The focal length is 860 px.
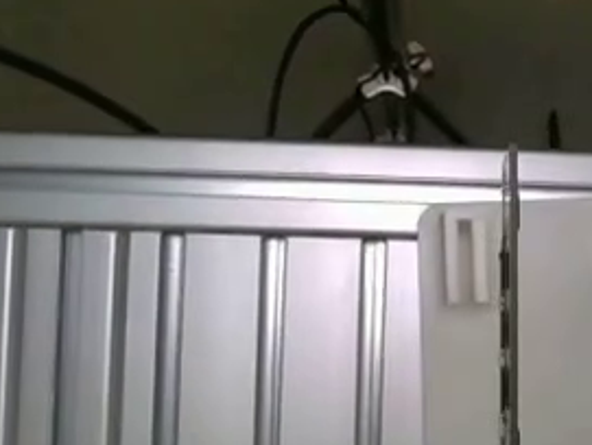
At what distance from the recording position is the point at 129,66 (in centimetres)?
127.5

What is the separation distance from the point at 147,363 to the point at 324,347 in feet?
0.23

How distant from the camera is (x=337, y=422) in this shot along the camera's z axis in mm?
340

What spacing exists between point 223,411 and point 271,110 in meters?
0.92

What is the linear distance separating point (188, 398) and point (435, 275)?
0.11m

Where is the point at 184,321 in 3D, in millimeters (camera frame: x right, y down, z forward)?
(-43, 40, 352)

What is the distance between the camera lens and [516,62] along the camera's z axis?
1.20 meters

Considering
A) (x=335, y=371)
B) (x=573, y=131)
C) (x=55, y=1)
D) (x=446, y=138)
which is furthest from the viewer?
(x=55, y=1)

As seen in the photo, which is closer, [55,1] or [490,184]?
[490,184]

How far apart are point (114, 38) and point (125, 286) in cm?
98.6

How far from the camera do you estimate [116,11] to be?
4.229 ft

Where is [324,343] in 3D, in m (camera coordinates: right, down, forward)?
(0.012, 0.048, 0.344)

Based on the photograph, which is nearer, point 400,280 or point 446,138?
point 400,280

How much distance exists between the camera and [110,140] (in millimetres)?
363

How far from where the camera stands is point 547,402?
12.62 inches

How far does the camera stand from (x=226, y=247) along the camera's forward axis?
13.89 inches

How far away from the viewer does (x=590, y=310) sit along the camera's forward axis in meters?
0.32

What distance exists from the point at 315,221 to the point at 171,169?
0.06 m

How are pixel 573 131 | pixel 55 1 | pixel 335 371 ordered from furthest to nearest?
pixel 55 1, pixel 573 131, pixel 335 371

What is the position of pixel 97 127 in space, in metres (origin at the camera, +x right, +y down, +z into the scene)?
(-0.270, -0.131, 1.270)

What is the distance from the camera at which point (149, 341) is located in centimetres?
35.3

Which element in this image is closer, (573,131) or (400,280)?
(400,280)

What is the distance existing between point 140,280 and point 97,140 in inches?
2.30
